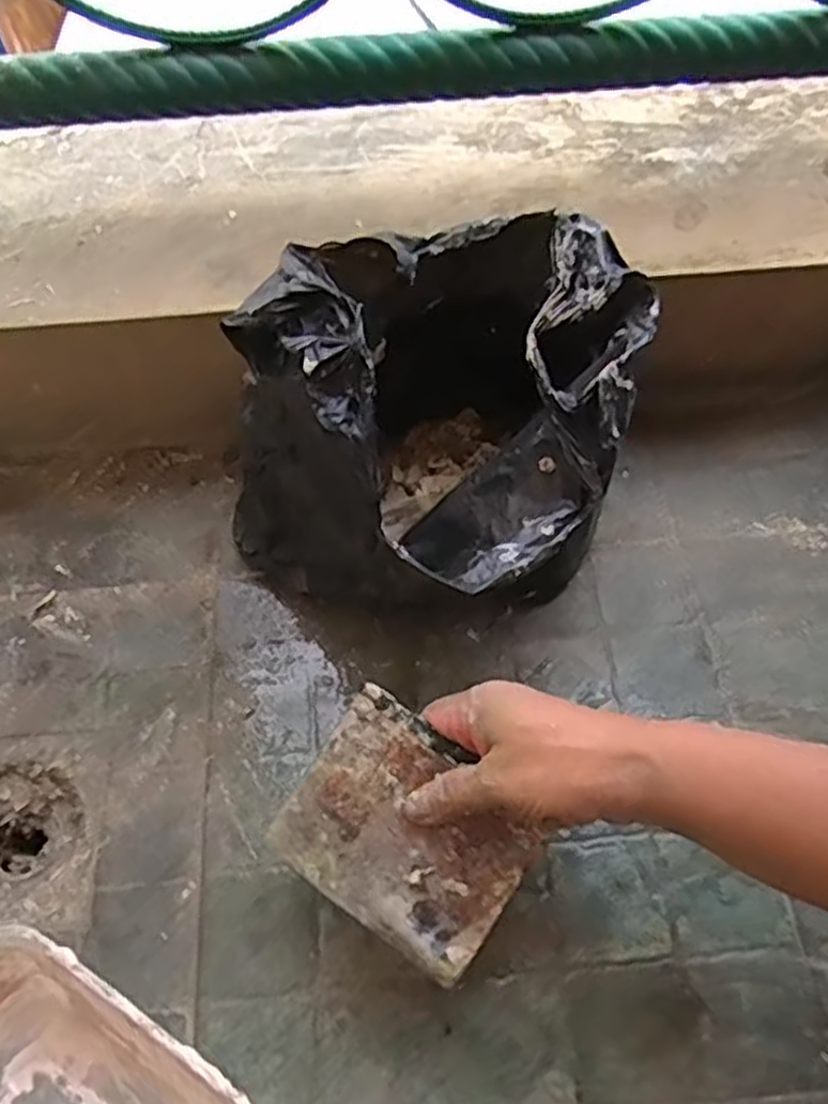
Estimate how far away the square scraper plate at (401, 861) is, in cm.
40.1
